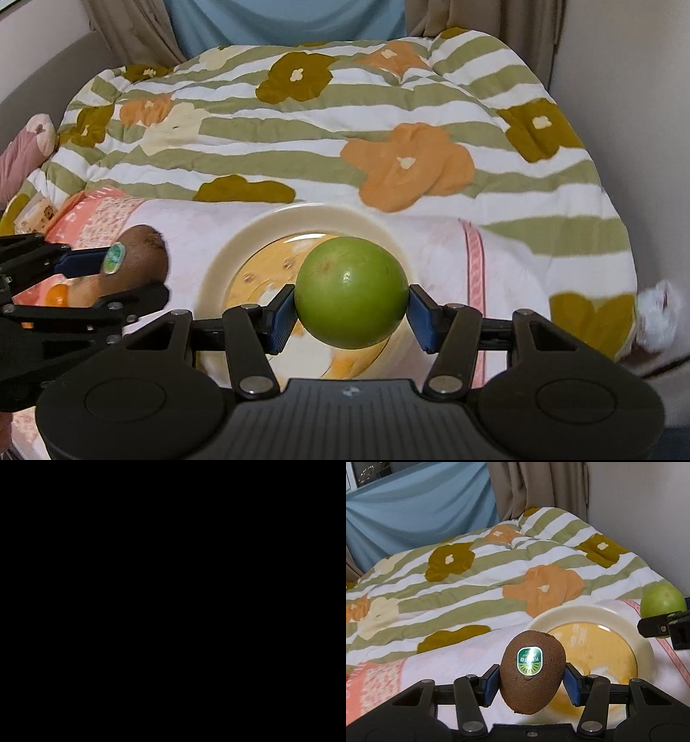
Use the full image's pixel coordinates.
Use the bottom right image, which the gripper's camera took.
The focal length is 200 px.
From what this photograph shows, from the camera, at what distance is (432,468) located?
103.1 cm

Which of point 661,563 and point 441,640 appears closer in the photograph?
point 441,640

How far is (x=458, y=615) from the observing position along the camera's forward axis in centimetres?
65.7

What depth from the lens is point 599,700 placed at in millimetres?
73

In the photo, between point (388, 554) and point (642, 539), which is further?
point (388, 554)

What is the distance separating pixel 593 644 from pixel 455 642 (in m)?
0.423

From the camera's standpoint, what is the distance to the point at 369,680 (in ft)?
0.982

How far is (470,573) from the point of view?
79.9cm

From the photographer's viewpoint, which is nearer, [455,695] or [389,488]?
[455,695]

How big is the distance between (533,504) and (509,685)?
1179 mm

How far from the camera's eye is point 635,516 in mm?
890

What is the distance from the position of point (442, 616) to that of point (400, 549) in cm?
97.1

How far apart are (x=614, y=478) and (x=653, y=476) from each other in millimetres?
292

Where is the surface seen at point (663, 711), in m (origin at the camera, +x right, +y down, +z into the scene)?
(0.056, 0.041, 0.054)

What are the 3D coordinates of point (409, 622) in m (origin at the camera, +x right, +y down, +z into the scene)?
(-0.415, 0.071, 0.686)

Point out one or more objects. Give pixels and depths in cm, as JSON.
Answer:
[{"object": "green sticker", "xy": [529, 660], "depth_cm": 12.8}]

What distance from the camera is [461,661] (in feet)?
1.017

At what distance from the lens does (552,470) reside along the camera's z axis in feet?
3.573
